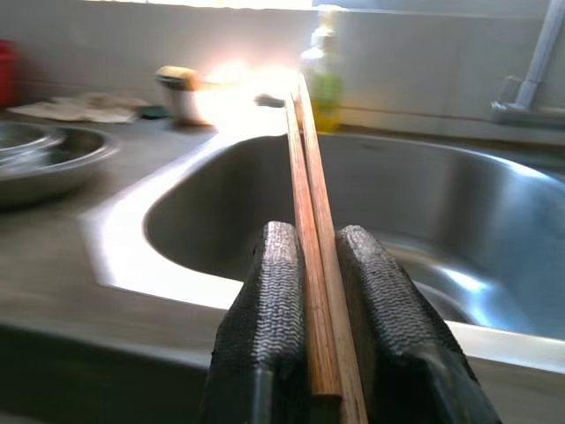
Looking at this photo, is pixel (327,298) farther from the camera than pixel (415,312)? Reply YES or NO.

YES

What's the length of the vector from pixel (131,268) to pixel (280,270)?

around 17.0cm

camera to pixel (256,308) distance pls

around 6.4cm

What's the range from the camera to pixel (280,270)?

around 7.4cm

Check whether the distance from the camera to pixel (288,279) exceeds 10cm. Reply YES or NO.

NO

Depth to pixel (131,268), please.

around 21.5cm

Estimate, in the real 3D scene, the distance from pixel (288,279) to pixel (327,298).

around 1.8cm

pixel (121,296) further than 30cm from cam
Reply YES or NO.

NO

